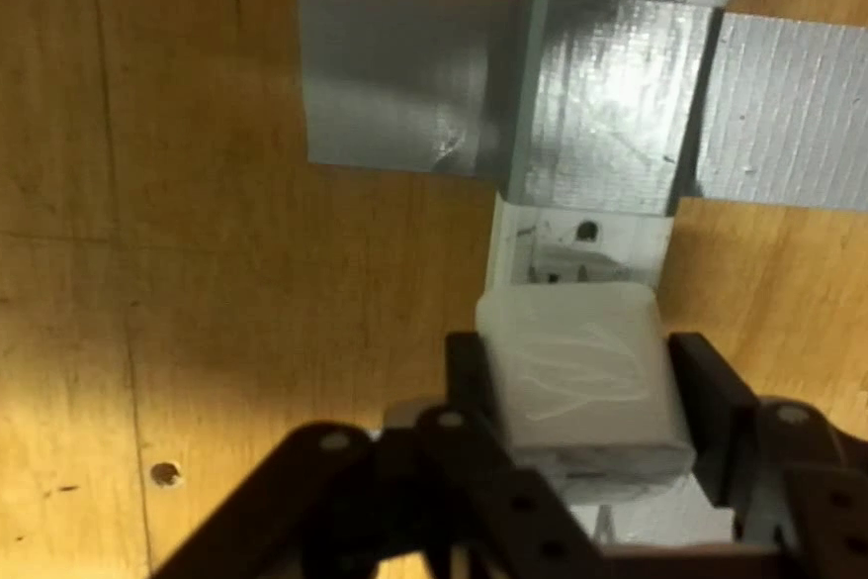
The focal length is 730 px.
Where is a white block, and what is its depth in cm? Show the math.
Position in the image: (572, 335)
Edges: (559, 284), (614, 501)
Size in pixels = sqrt((614 - 559)^2 + (501 - 284)^2) = 224 px
Physical size: about 5.1 cm
Distance from the camera = focal length * physical size / size in pixels = 730 * 5.1 / 224 = 16.6 cm
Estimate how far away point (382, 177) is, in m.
0.202
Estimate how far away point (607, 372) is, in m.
0.156
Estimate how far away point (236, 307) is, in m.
0.218
